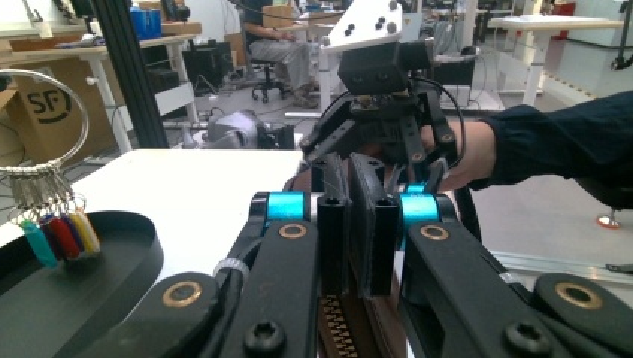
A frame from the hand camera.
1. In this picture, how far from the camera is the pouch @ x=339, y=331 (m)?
0.10 metres
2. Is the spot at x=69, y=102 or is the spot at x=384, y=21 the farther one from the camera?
the spot at x=69, y=102
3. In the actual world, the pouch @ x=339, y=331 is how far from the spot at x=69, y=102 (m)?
2.63 metres
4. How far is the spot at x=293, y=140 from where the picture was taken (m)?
2.03 metres
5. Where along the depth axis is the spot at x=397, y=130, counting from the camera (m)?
0.23 metres
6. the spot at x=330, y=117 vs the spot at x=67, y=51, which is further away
the spot at x=67, y=51
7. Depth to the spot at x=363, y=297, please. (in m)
0.09 metres
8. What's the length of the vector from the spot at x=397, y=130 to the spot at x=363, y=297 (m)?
0.16 metres
